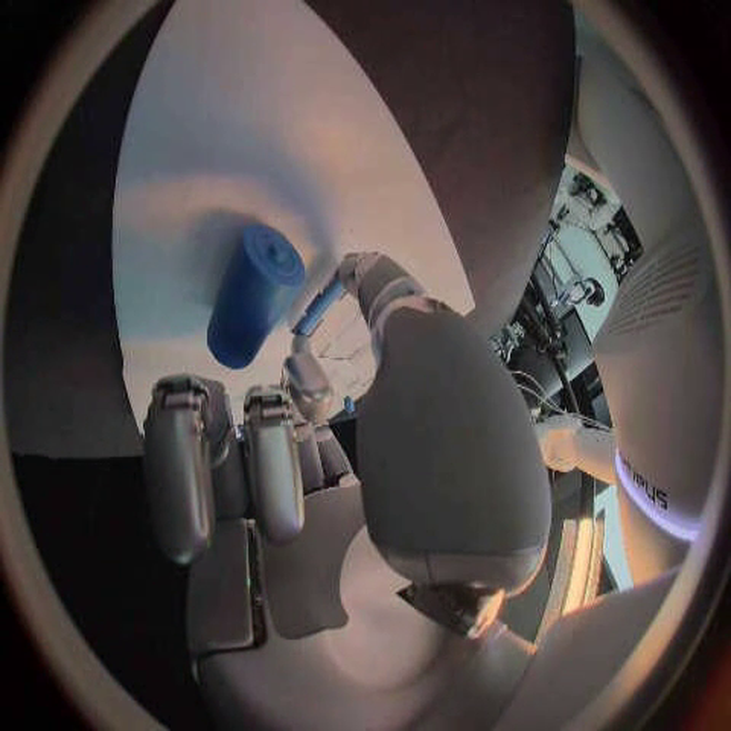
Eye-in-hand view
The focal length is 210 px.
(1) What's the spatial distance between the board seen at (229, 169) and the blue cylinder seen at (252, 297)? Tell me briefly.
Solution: 4.6 centimetres or so.
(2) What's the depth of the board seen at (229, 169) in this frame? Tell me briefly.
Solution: Roughly 5.8 centimetres.
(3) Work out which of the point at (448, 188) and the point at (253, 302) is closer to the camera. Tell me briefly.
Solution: The point at (253, 302) is the nearer one.
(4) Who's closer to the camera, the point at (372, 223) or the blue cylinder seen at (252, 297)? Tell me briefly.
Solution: Looks like the blue cylinder seen at (252, 297).
